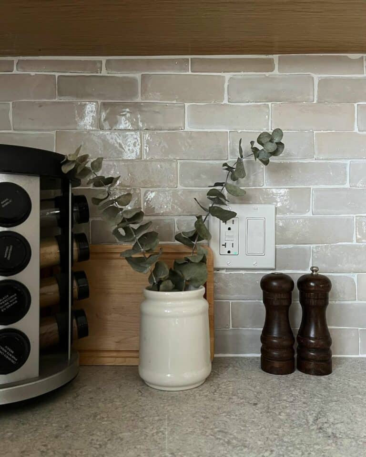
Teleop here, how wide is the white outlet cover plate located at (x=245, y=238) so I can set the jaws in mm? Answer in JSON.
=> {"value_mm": 134}
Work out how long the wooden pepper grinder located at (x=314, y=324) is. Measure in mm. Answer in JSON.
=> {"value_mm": 175}
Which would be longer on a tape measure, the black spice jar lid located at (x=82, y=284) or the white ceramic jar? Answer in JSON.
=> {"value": "white ceramic jar"}
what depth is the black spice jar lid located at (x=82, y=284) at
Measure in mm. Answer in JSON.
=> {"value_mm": 1059}
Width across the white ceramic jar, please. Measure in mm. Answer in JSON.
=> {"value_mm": 105}
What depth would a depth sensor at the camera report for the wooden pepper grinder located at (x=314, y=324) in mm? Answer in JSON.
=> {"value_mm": 1078}
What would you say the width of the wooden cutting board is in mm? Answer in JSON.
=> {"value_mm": 251}
